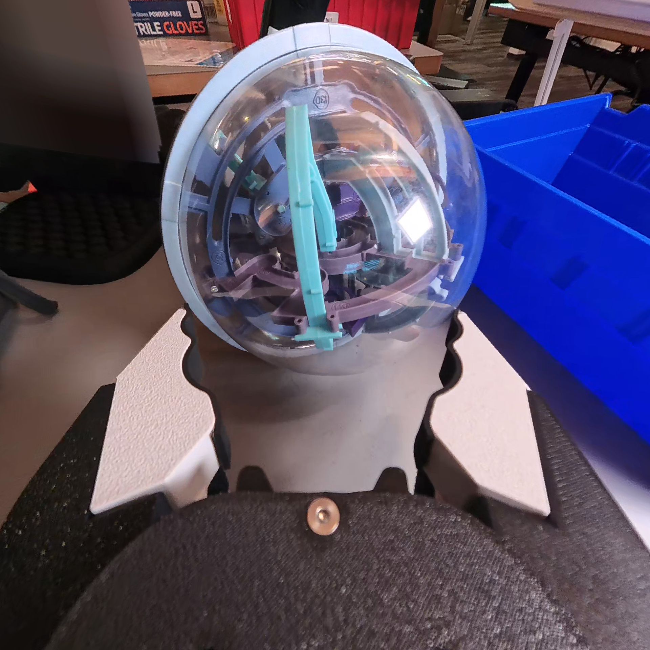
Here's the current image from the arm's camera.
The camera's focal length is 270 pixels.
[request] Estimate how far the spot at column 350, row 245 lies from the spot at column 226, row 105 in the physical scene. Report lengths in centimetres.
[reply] About 7.3 centimetres
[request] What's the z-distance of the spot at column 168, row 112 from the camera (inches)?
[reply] About 11.9 inches
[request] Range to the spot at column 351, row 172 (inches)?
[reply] About 4.0 inches
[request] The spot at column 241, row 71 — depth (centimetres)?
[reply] About 10.6 centimetres
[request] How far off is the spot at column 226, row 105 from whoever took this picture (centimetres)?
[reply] About 10.7 centimetres
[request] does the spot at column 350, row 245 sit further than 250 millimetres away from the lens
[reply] No
